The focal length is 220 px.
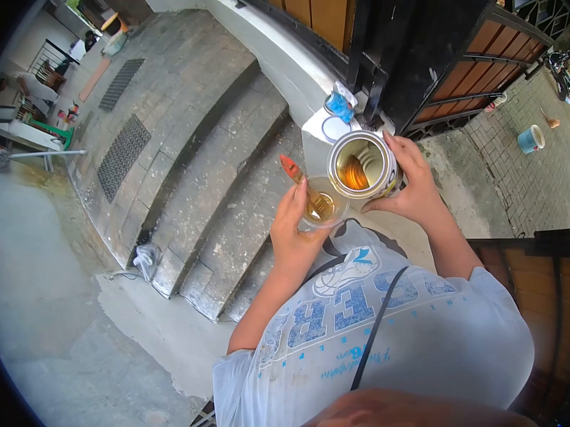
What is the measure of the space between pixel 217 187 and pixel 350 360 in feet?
3.549

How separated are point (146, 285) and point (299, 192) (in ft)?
4.137

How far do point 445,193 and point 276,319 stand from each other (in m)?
1.865

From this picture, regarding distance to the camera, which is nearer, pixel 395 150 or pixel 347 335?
pixel 347 335

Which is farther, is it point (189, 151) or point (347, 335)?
point (189, 151)

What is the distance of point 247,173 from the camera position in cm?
125.2

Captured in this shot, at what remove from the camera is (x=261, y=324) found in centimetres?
36.2

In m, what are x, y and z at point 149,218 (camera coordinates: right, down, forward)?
(-0.789, 0.036, 1.093)

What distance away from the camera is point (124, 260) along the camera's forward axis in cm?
107.5

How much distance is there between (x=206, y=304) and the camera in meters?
1.240

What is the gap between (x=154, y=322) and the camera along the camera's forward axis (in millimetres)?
869

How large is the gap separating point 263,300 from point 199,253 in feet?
3.310

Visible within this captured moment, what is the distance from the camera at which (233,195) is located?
1.267m

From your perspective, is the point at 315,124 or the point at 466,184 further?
the point at 466,184

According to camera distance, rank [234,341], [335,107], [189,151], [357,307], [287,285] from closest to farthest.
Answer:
[357,307], [287,285], [234,341], [335,107], [189,151]

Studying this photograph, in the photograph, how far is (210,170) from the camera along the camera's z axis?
3.758 ft

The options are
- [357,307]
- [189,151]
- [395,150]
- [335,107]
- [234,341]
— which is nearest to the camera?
[357,307]

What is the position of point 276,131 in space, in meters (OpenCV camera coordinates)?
(-0.055, -0.484, 1.227)

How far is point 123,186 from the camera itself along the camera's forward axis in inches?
43.31

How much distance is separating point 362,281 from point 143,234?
4.149ft

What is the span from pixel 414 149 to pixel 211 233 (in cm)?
119.9

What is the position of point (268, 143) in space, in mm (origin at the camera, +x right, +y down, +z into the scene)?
(-98, -408, 1241)

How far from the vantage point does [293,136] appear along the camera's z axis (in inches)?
48.30
